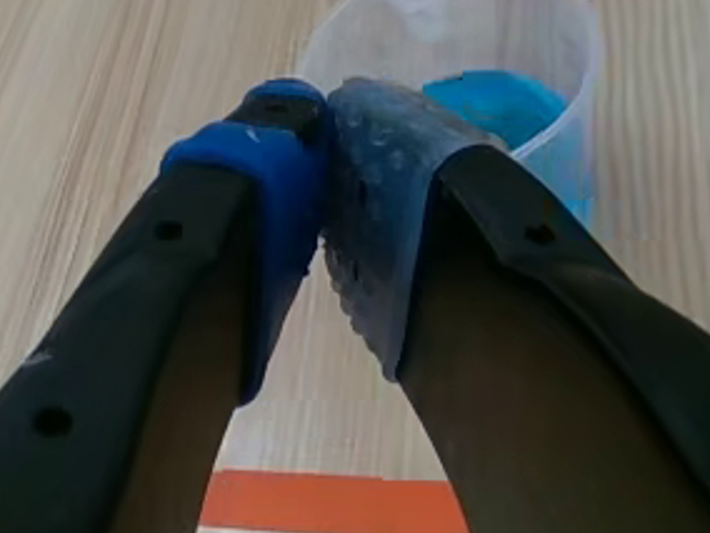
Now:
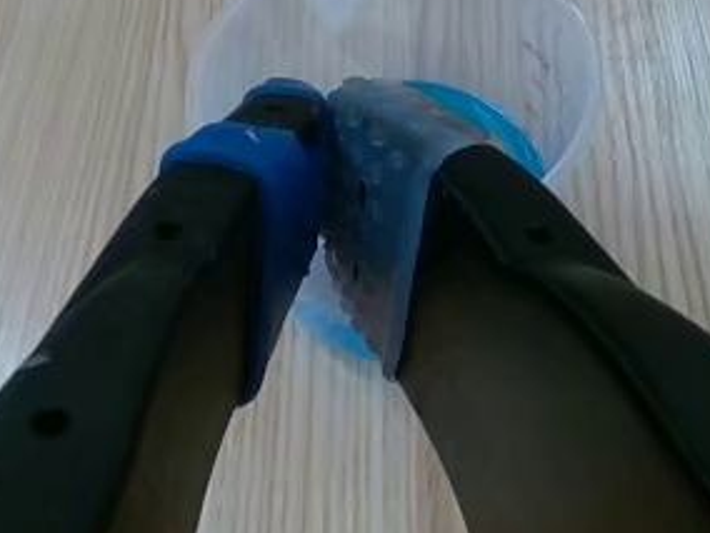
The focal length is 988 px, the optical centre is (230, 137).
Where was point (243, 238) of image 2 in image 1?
on the gripper
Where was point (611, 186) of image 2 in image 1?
[657, 151]
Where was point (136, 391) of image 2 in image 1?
on the gripper
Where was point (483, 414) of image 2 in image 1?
on the gripper
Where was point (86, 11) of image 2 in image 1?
[233, 36]
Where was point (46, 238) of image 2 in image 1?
hidden
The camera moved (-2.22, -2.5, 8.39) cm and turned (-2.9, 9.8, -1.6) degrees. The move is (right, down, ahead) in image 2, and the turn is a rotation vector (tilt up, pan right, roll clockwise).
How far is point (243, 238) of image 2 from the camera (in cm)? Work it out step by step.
In image 1: it moves with the camera, so can't triangulate
Depth ≈ 9.9 cm
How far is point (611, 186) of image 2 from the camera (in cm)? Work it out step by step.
In image 1: (657, 151)
Lens distortion: small
With the camera's turn undone = (657, 151) rotated by (2.9, -9.8, 1.6) degrees = (469, 110)
Shift in x = 469 - 611 = -142 px
Pixels from centre = 469 - 230 = 239 px
Depth = (focal length × move right - pixels from centre × move ahead) / shift = (988 × (-2.22) - 239 × 8.39) / (-142) = (-2193.36 - 2005.21) / (-142) = -4198.57 / (-142) = 29.6 cm
